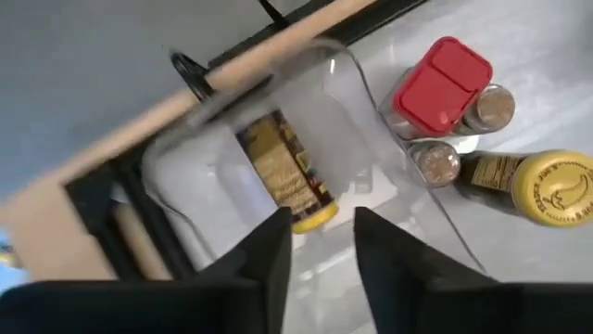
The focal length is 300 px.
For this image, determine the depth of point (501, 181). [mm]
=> 213mm
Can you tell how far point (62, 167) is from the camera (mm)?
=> 321mm
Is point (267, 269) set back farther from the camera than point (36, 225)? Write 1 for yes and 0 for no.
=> 0
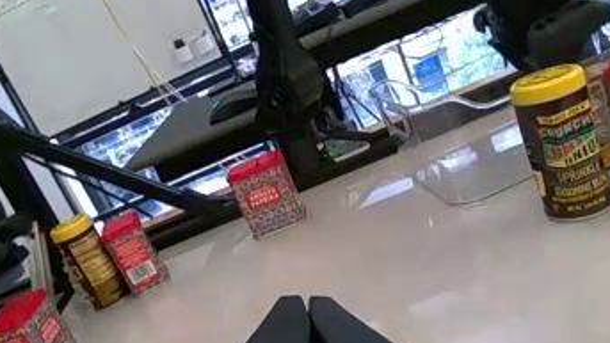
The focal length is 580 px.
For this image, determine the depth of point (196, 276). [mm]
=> 637mm
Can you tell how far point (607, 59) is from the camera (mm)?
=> 529mm
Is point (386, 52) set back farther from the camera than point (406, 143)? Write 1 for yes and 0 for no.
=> 1
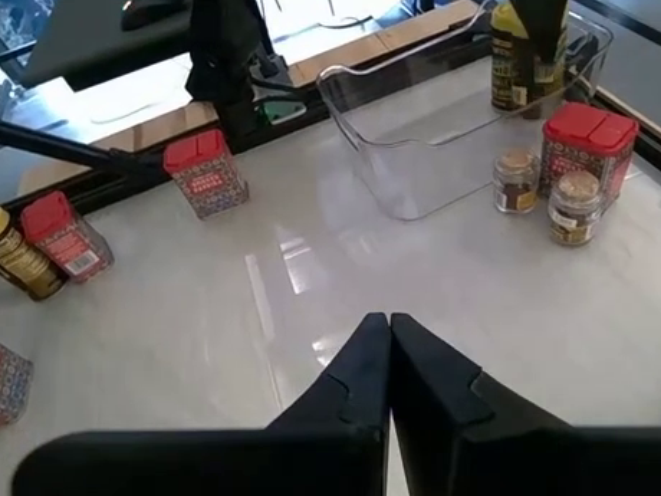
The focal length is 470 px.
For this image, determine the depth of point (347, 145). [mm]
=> 583mm
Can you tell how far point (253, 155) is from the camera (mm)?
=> 620mm
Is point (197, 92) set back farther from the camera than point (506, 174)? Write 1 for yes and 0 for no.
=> 1
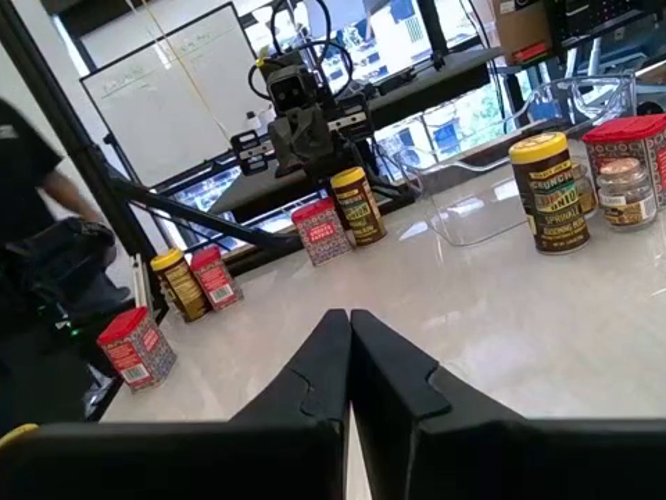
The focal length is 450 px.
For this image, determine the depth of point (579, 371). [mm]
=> 310mm
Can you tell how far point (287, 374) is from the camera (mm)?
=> 71mm
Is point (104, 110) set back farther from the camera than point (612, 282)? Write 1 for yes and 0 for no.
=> 1
